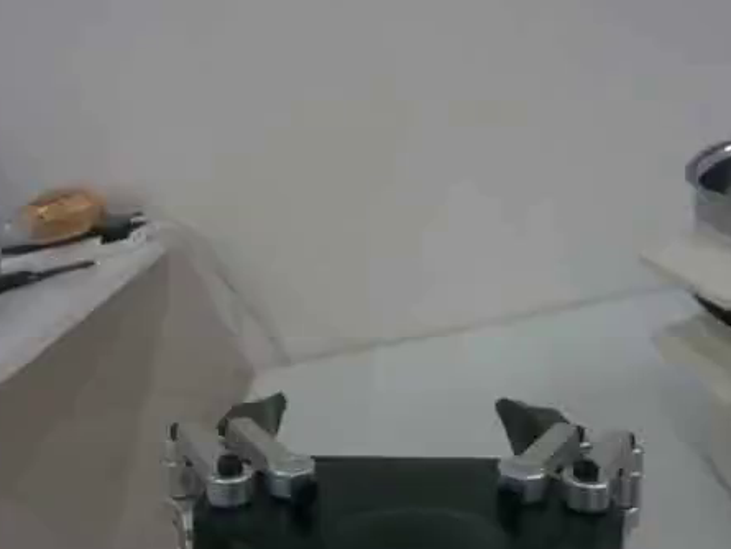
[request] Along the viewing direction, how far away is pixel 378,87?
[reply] It's about 61cm away.
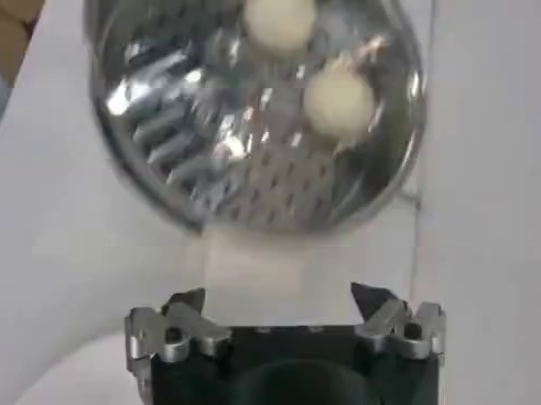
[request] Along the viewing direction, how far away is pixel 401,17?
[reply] It's about 35cm away.
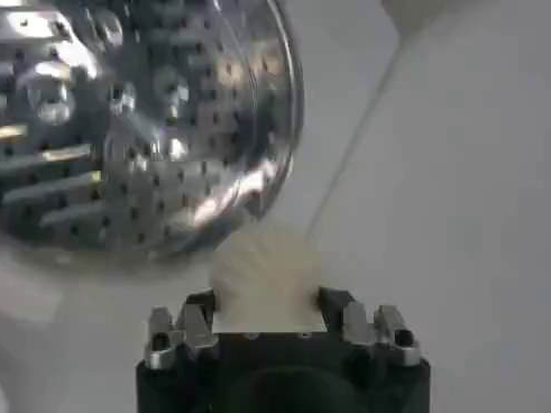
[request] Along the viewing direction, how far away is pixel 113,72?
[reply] It's about 30cm away.
